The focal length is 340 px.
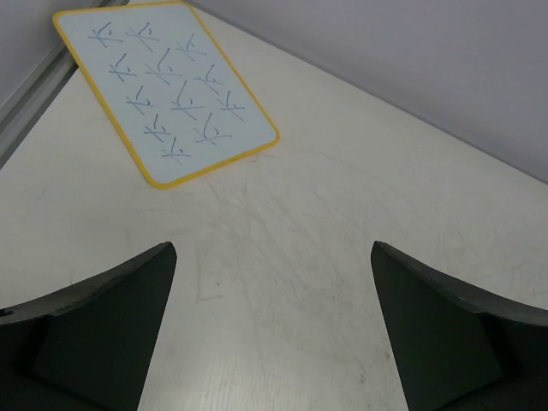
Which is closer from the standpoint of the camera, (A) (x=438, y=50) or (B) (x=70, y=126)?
(B) (x=70, y=126)

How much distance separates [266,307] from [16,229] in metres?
0.272

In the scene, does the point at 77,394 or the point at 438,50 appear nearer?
the point at 77,394

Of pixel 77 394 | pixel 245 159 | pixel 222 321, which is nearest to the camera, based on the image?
pixel 77 394

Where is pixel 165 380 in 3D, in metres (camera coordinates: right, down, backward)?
(-0.098, 0.169, -0.338)

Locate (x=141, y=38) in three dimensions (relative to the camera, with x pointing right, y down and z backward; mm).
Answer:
(-172, -242, -479)

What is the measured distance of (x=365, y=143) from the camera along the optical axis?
0.552 meters

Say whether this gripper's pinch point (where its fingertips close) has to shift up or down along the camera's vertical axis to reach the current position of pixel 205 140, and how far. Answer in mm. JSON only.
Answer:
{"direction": "up", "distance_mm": 110}

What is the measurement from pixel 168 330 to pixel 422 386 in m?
0.306

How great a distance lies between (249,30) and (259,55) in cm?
7.7

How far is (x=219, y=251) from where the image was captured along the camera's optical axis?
0.406m

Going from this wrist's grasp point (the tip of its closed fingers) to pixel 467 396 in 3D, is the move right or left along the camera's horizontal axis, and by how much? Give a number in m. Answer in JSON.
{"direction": "right", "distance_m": 0.048}

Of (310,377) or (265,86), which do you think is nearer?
(310,377)

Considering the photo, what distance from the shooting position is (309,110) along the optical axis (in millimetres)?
544

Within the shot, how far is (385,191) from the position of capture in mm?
525

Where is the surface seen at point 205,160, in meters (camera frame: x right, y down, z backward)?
(-0.078, -0.065, -0.442)

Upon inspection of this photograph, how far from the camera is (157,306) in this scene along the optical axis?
0.131m

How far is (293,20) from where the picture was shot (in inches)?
22.57

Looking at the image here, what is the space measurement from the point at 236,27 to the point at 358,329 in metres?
0.531

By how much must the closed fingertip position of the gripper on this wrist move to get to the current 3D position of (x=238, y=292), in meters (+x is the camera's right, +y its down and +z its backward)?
(-0.029, 0.078, -0.247)

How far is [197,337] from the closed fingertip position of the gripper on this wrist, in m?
0.254

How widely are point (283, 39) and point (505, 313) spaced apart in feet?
2.019

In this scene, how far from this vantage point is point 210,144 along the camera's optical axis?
1.489ft

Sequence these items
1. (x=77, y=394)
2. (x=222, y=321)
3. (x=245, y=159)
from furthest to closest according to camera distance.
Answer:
(x=245, y=159) → (x=222, y=321) → (x=77, y=394)

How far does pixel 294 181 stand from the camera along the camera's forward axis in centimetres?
48.0

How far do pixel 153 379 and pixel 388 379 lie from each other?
0.277 metres

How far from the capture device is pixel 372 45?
1.890ft
